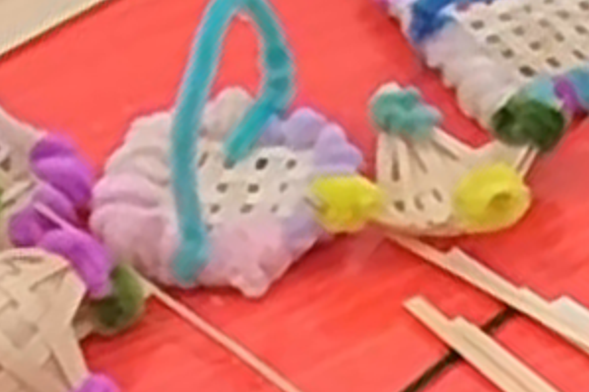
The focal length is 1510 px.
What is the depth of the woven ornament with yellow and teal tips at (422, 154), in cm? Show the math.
Edges: (310, 190), (531, 190)
Real span: about 5.7 cm
Apparent span = 531 - 310 = 221 px
Depth = focal length * real span / apparent span = 1510 * 5.7 / 221 = 38.9 cm
